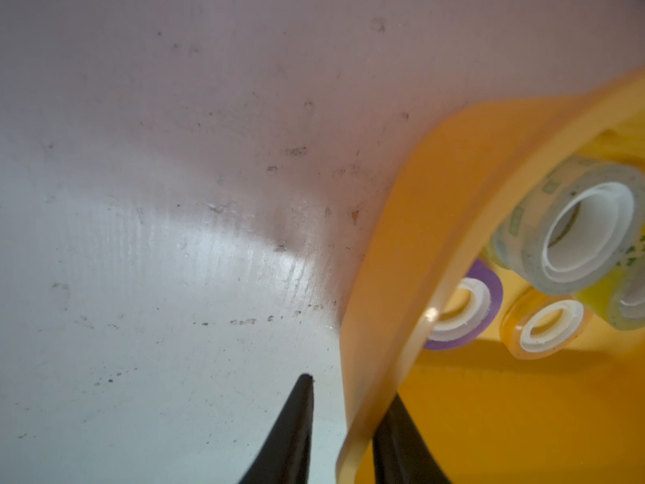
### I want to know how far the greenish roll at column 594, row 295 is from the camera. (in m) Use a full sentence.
From the viewpoint of this photo, the greenish roll at column 594, row 295 is 0.113 metres away.

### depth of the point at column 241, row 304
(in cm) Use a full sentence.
In camera coordinates, the point at column 241, row 304 has a depth of 13.2 centimetres.

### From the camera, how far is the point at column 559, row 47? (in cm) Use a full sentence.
In camera coordinates, the point at column 559, row 47 has a depth of 9.6 centimetres.

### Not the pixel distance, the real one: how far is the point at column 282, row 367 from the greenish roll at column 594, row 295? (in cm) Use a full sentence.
distance from the point at column 282, row 367 to the greenish roll at column 594, row 295 is roughly 15.5 centimetres

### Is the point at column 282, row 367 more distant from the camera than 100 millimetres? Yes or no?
Yes

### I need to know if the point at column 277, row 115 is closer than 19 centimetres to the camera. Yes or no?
Yes

